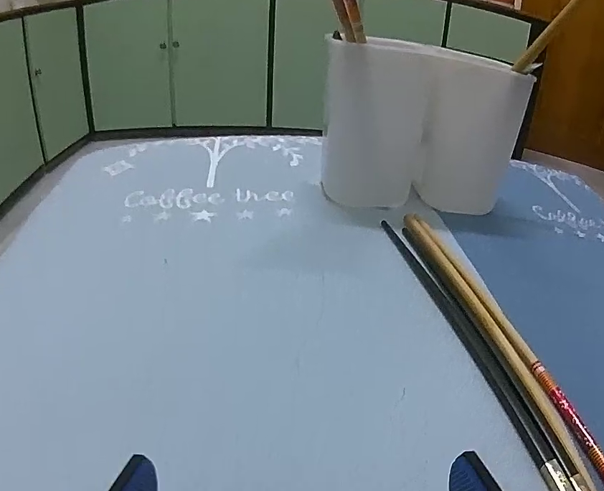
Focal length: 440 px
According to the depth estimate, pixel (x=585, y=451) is 15.0 centimetres from the camera.
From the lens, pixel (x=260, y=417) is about 16.6 centimetres away.
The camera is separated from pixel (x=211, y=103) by 197.6 centimetres.
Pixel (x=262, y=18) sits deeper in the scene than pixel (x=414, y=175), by 141.2 centimetres.
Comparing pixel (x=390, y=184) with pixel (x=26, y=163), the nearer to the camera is pixel (x=390, y=184).
